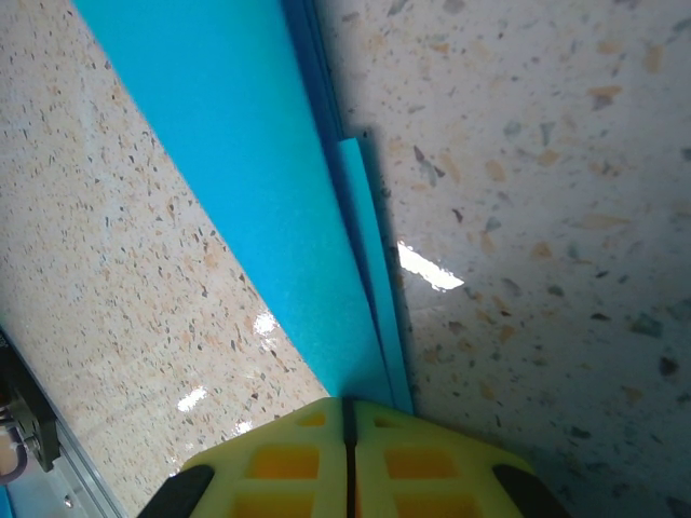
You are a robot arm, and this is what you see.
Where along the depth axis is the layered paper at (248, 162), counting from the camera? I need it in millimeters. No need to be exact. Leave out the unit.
82
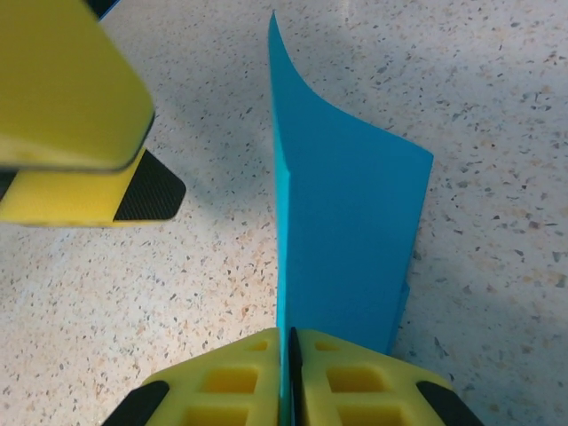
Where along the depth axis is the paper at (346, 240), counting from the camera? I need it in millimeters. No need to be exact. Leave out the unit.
140
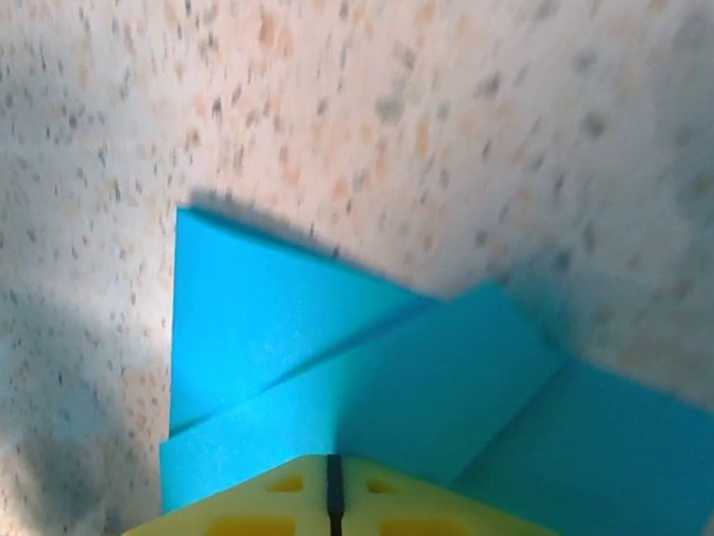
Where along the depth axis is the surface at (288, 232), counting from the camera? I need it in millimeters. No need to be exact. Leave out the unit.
96
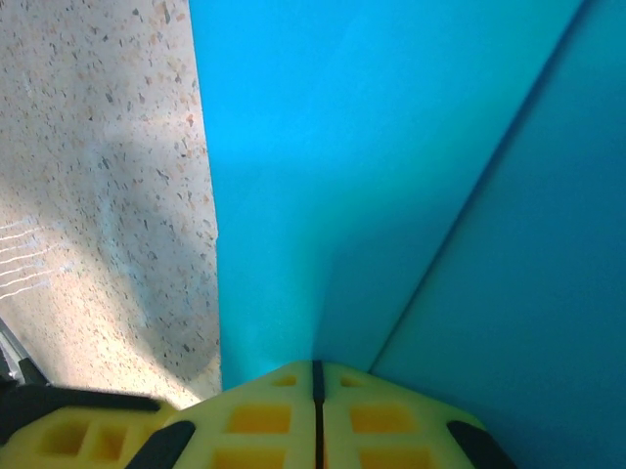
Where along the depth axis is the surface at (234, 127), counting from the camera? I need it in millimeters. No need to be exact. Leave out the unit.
86
